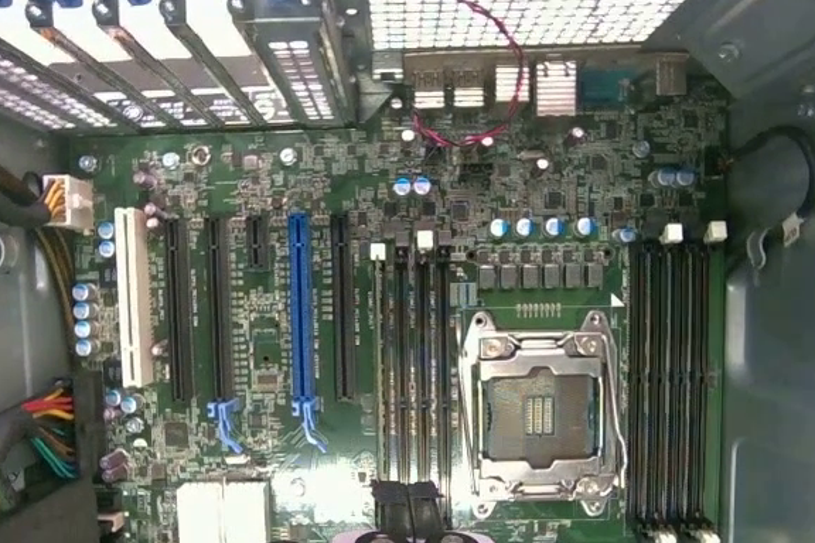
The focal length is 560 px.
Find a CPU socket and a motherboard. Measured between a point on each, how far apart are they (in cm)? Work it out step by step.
CPU socket: pixel (539, 392), depth ≈ 27.5 cm
Motherboard: pixel (321, 314), depth ≈ 27.8 cm
Gap across the image ≈ 11.4 cm
Depth gap = 27.8 − 27.5 = 0.3 cm
Total distance = √(gap across the image² + depth gap²) = √(11.4² + 0.3²) = 11.4 cm
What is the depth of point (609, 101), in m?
0.27
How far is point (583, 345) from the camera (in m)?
0.27
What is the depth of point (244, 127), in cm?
27.0
